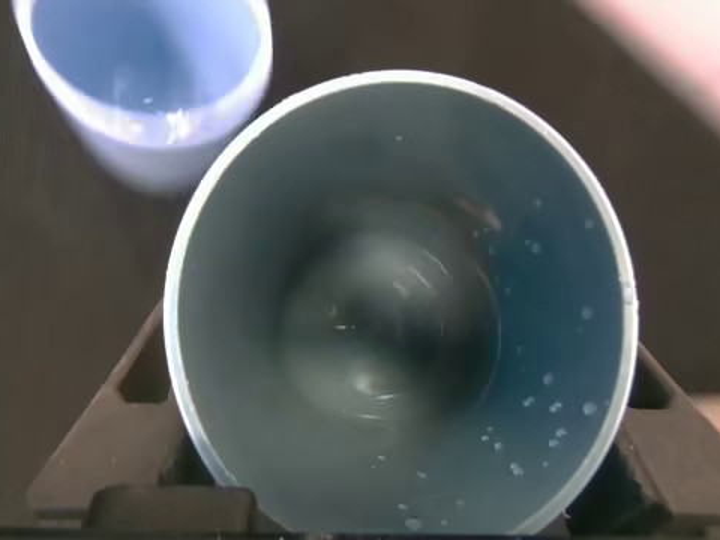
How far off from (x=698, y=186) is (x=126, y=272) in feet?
1.351

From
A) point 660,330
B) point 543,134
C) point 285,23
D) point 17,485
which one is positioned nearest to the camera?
point 543,134

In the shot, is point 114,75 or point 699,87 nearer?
point 114,75

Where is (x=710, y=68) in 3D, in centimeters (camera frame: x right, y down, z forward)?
(28.4, -16.4, 40.5)

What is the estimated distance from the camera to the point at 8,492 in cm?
20.8

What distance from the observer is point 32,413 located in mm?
215

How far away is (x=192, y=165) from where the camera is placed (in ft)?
0.662

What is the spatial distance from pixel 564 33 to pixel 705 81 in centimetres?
14.5

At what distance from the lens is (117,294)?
23.4cm

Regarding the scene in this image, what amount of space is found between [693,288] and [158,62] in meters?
0.389

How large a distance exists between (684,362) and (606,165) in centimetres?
15.2

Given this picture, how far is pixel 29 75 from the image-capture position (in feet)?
0.759

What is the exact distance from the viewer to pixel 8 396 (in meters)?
0.212

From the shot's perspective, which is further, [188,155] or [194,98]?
[194,98]

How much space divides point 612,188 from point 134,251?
12.55 inches

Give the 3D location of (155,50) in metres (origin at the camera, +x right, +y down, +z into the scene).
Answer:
(-0.094, -0.101, 0.220)

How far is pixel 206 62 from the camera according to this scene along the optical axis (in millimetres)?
224

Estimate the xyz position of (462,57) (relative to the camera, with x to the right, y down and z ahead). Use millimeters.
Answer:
(67, -139, 322)

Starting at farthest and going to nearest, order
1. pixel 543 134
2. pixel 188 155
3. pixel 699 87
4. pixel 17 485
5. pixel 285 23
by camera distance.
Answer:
pixel 699 87, pixel 285 23, pixel 17 485, pixel 188 155, pixel 543 134

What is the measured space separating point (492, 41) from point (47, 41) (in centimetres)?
27.1

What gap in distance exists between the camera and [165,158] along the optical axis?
0.596 feet

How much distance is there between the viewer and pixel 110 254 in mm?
235

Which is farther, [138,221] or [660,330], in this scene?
[660,330]
